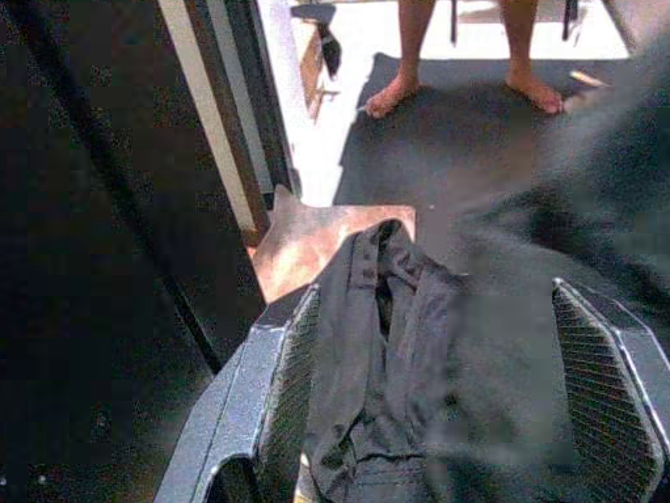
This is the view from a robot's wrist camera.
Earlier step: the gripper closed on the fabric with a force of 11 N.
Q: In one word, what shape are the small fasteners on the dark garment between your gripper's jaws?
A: Round
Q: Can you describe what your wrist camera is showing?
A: A dark piece of clothing lies between two gripper jaws with ridged inner faces, while a person's bare feet and lower legs are visible beyond it in bright sunlight.
Q: Estimate how far from the lens the spot seen at column 310, row 246 is. I need it in millimeters.
A: 1129 millimeters
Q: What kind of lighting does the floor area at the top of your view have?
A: It is lit by bright sunlight, with dark shadows across it.
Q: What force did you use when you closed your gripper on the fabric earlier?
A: I closed the gripper with a force of 11 N.
